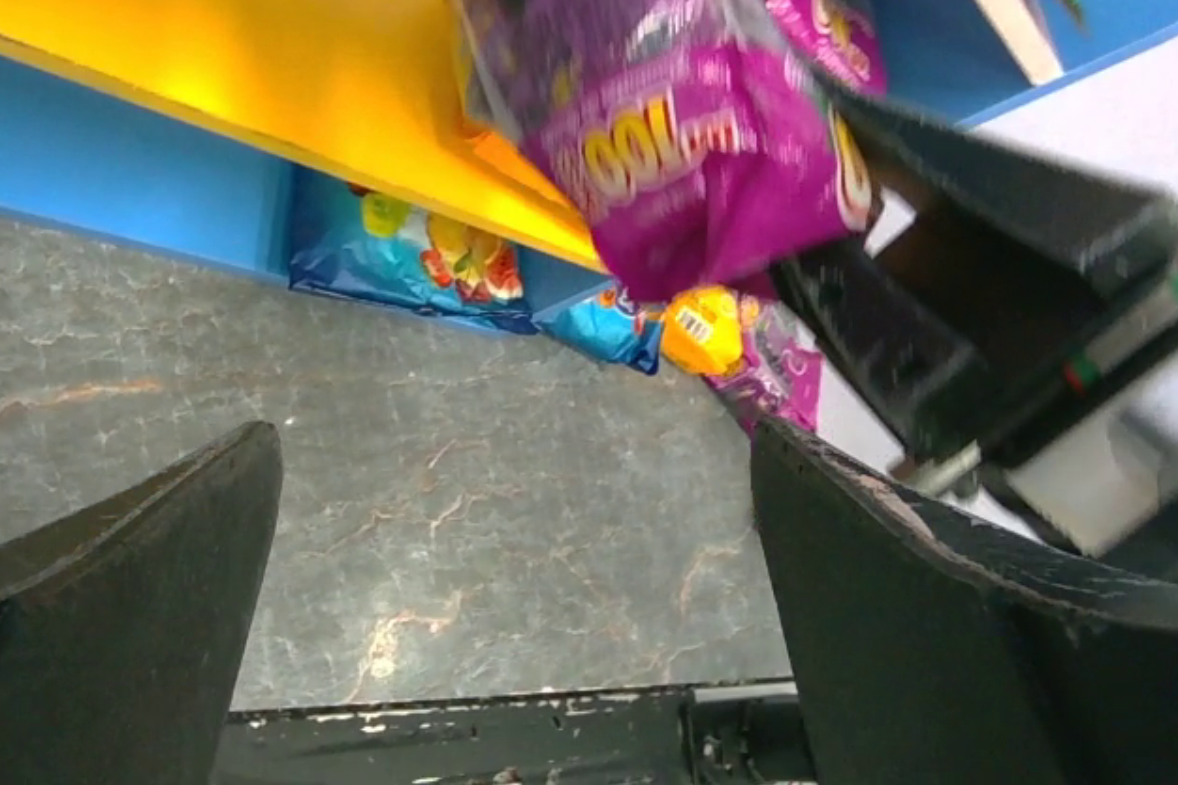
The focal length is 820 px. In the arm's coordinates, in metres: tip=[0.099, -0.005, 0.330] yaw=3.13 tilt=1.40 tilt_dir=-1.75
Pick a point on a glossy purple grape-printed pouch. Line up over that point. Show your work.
Glossy purple grape-printed pouch: pixel (657, 100)
Spot straight below the gripper: (9, 611)
Error right in the picture ≈ 0.017 m
Error up in the picture ≈ 0.073 m
Picture right, in the arm's axes = (cos(yaw), sin(yaw)) = (cos(3.13), sin(3.13)) = (-1.000, 0.012)
Picture up, in the arm's axes = (-sin(yaw), cos(yaw)) = (-0.012, -1.000)
Move = error right × picture right + error up × picture up = 0.017 × (-1.000, 0.012) + 0.073 × (-0.012, -1.000) = (-0.018, -0.073) m
Target = tip + move = (0.099, -0.005) + (-0.018, -0.073) = (0.081, -0.078) m
Length of the move = √((-0.018)² + (-0.073)²) = 0.075 m
Lined up already (within 0.02 m)? 0.075 ≥ 0.02, so no
